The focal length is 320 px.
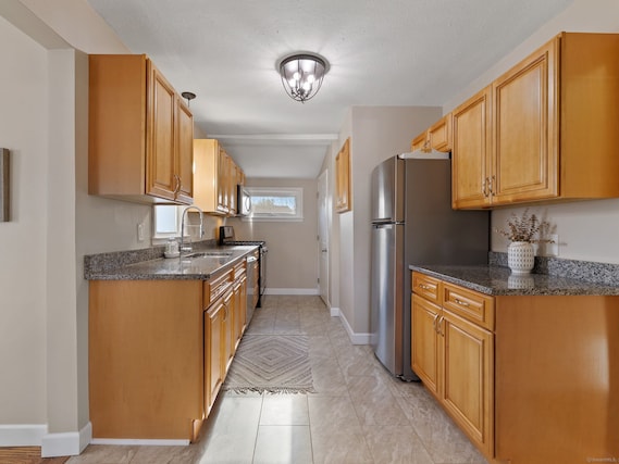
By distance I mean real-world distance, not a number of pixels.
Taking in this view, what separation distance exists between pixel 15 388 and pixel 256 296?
108 inches

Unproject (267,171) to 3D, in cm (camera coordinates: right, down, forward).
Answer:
(-76, -107, 554)

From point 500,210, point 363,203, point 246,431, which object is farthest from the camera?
point 363,203

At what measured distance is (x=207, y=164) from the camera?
3.52 m

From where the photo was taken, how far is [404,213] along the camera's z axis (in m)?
2.41

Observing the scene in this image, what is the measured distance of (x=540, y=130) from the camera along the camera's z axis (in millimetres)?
1621

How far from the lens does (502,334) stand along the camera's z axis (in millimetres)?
1489

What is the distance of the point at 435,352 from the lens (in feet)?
6.68

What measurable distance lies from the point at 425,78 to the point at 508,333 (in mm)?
2164

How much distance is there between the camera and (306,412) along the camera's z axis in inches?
79.0

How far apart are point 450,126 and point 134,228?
2.44 m

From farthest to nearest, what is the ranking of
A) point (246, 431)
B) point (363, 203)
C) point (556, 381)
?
point (363, 203) → point (246, 431) → point (556, 381)

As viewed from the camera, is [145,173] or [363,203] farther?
[363,203]

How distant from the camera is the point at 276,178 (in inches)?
228

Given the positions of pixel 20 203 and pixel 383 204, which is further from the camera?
pixel 383 204

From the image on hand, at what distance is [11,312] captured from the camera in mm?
1600

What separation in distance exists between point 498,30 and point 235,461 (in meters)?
2.95

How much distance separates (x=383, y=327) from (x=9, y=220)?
2.58 meters

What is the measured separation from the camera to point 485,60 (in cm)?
245

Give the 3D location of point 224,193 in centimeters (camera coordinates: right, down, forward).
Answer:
(-109, -49, 399)

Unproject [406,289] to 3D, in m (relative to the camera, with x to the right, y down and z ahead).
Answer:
(0.74, 0.44, 2.46)

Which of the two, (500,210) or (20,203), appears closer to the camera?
(20,203)

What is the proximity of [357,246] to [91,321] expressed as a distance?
234 cm
